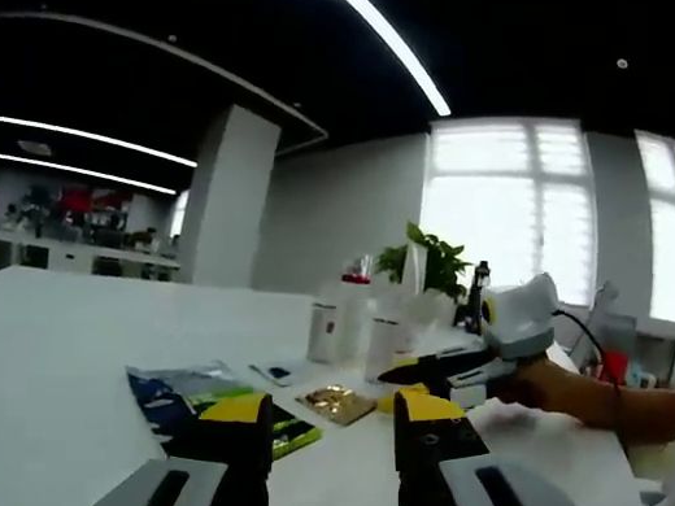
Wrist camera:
(1) Using depth, how far is the potted plant located at (432, 260) from point (521, 140)? Tell me briefly.
Solution: About 2.03 meters apart.
(2) what depth is the bottles located at (355, 325) at
Answer in a sentence.
Solution: I'd estimate 0.41 meters.
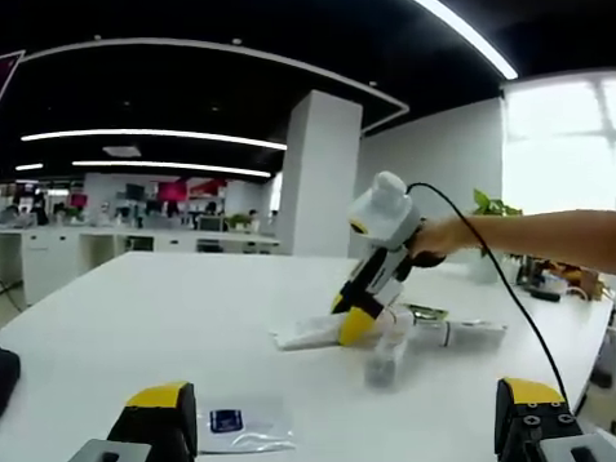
(3) Using depth, how far is point (348, 381) from point (403, 398)? Tell me briefly.
Solution: About 0.05 meters apart.
(4) what depth is point (348, 381) at
Answer in a sentence.
Solution: I'd estimate 0.22 meters.
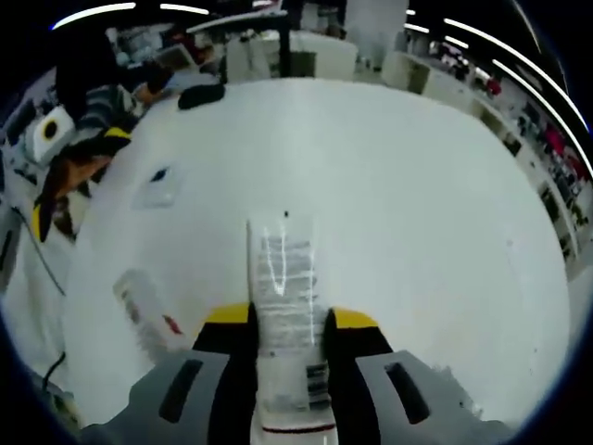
(5) Using depth, how far is the white tube located at (283, 278) from the white table located at (417, 204)? Tell me briefly.
Solution: About 0.15 meters apart.
(6) what depth is the white table located at (417, 204) at
Answer in a sentence.
Solution: I'd estimate 0.18 meters.
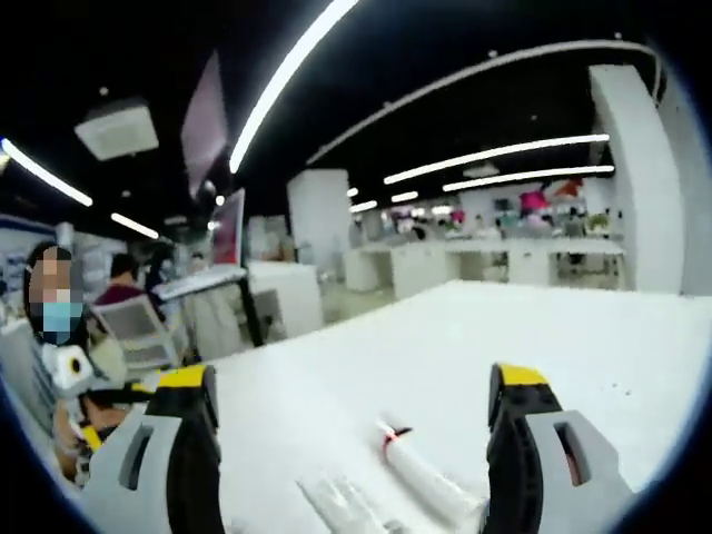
(7) Using depth, how far is point (439, 438) from point (525, 330)? Tell me briefly.
Solution: About 0.35 meters apart.
(8) what depth is point (507, 403) at
Answer in a sentence.
Solution: I'd estimate 0.06 meters.
